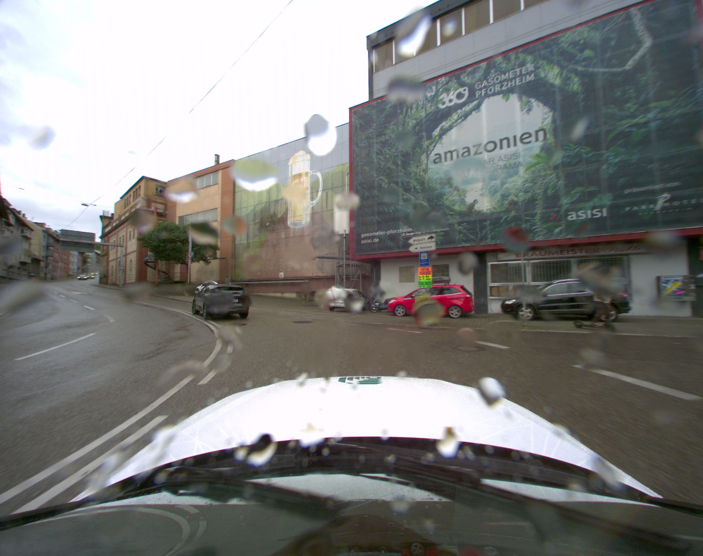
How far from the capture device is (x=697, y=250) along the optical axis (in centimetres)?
1079

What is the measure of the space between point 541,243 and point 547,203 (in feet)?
6.18

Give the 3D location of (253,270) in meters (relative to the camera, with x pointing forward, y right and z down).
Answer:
(32.60, -12.74, -0.68)

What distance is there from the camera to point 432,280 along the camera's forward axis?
13.9 meters

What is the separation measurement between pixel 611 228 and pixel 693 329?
15.8 ft

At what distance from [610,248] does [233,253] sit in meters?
35.5

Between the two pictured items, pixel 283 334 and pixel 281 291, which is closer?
pixel 283 334

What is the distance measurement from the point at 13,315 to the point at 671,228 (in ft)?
96.5

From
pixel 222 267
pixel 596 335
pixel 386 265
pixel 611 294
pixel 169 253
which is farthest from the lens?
pixel 222 267

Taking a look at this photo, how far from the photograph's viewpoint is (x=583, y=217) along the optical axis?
1166 centimetres

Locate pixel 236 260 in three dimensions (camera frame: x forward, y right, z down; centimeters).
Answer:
(3412, -1559, -209)

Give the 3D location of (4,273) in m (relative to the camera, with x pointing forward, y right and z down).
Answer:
(45.29, -60.53, -0.54)

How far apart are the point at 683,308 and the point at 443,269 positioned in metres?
9.75

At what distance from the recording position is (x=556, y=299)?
10780mm

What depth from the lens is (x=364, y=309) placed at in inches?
736

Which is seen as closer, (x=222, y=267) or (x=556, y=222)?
(x=556, y=222)

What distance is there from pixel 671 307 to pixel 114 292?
59798 mm

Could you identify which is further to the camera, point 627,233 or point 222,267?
point 222,267

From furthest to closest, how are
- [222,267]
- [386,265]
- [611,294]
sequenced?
[222,267] > [386,265] > [611,294]

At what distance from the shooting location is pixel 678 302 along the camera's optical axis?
11.0 meters

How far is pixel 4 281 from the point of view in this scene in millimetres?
45876

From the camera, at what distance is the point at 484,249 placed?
1351cm

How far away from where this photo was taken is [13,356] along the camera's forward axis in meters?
5.78
